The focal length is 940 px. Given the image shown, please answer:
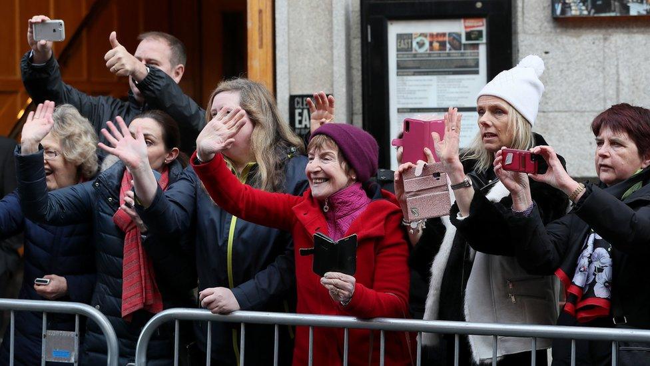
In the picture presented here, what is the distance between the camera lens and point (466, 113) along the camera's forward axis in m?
5.80

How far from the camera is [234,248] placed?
4.05 meters

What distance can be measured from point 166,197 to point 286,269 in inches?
25.1

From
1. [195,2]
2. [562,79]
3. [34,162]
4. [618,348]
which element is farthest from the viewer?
[195,2]

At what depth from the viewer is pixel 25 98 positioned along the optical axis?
24.9ft

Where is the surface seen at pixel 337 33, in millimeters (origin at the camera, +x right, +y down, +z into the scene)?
(82, -944, 5949)

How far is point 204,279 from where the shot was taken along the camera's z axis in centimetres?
410

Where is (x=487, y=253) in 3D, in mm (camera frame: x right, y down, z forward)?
(628, 271, 3658)

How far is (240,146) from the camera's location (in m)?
4.22

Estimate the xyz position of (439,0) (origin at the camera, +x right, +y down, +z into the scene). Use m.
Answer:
(0.71, -1.12, 5.80)

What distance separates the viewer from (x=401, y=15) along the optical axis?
5805mm

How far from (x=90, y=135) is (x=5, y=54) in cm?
318

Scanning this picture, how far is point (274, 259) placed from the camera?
13.6ft

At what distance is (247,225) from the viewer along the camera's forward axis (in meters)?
4.10

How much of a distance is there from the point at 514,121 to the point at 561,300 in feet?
4.64

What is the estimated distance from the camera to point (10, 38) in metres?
7.55

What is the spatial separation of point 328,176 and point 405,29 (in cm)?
226

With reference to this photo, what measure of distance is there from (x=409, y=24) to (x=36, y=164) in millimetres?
2595

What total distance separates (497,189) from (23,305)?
1.98m

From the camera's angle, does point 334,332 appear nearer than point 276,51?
Yes

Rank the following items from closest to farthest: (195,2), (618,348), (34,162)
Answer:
(618,348)
(34,162)
(195,2)

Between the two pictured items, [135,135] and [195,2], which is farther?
[195,2]

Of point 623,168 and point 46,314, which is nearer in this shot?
point 623,168
